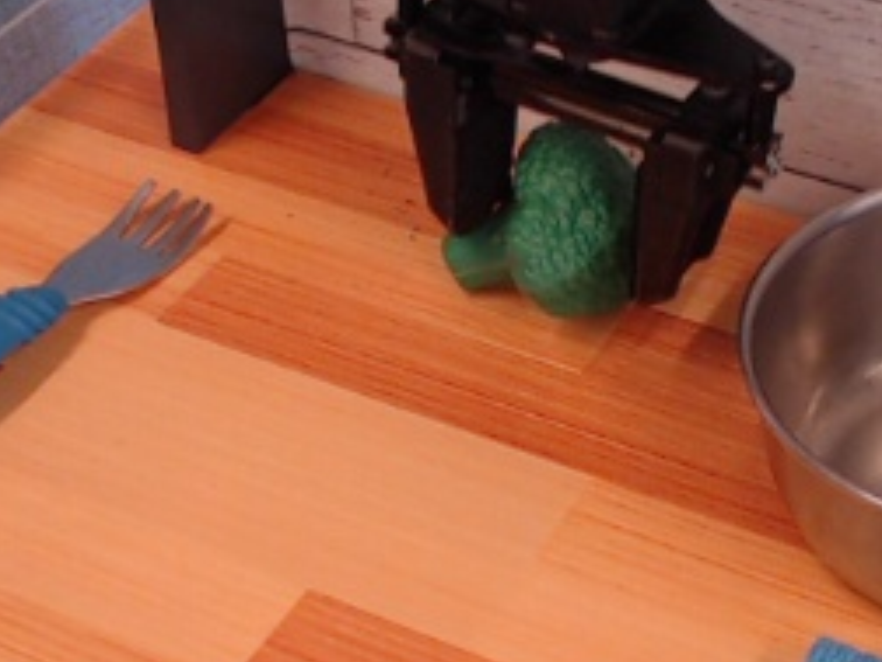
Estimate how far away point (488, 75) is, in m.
0.50
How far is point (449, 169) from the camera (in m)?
0.51
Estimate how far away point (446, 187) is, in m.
0.52
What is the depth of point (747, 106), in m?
0.47
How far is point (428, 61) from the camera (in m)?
0.49
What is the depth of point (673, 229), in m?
0.49
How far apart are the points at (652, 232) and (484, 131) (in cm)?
5.7
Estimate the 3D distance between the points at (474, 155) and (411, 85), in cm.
2.8
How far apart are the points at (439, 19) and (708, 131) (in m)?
0.07
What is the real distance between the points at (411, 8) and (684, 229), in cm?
8.5
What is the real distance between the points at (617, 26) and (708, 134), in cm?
3.1
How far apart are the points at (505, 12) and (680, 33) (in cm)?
3.9
